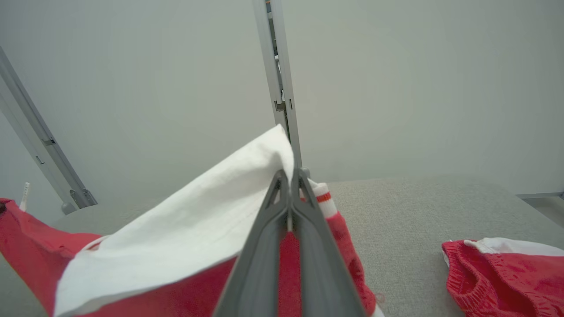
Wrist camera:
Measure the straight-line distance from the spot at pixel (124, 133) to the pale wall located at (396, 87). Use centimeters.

101.7 cm

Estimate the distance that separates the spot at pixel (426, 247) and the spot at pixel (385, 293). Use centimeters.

10.0 cm

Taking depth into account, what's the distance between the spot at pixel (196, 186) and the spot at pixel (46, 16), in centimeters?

107.3 cm

